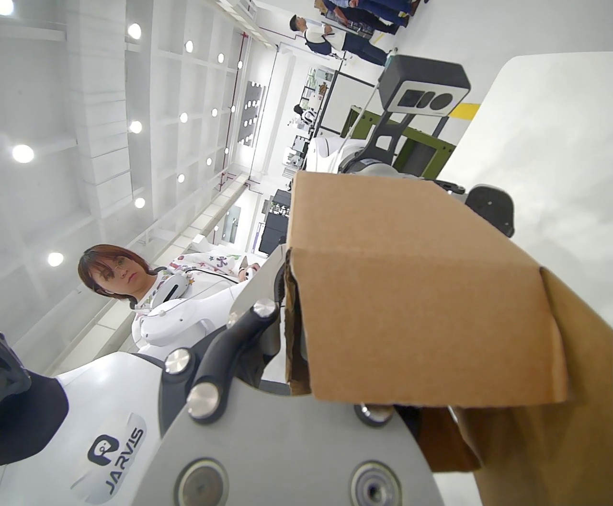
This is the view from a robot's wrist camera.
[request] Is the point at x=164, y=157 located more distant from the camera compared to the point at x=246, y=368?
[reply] yes
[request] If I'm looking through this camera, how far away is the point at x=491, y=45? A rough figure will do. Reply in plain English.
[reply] Depth: 1.12m.
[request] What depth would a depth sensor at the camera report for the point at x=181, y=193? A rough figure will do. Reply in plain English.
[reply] Maybe 6.01m.
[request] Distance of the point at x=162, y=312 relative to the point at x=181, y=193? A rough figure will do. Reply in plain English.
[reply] My estimate is 6.42m.
